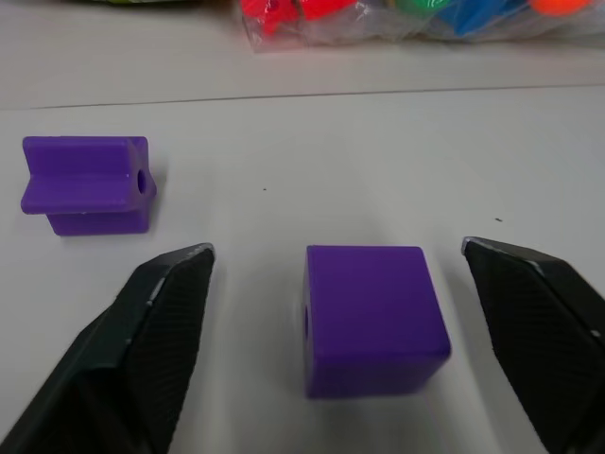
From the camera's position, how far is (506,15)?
0.229 m

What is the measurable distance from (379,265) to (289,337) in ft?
0.113

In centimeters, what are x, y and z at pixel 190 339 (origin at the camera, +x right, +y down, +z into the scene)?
(-2.5, 2.5, 8.2)

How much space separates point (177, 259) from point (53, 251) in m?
0.073

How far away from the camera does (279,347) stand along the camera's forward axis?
0.105 metres

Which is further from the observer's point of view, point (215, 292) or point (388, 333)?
point (215, 292)

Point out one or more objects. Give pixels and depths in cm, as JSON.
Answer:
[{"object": "purple block", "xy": [373, 320], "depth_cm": 8.4}]

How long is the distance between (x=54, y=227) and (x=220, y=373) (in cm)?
7.5

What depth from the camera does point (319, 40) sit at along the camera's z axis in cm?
23.4

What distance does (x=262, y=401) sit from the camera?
96 mm

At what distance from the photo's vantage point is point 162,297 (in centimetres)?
6.7

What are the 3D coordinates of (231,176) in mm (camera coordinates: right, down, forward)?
(-29, -19, 150)

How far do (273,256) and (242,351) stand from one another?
3.4 centimetres

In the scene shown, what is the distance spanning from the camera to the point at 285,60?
22.7 cm

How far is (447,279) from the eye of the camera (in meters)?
0.123

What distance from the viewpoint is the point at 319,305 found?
85 mm

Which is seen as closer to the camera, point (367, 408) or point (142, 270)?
point (142, 270)

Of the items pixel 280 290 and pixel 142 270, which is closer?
pixel 142 270
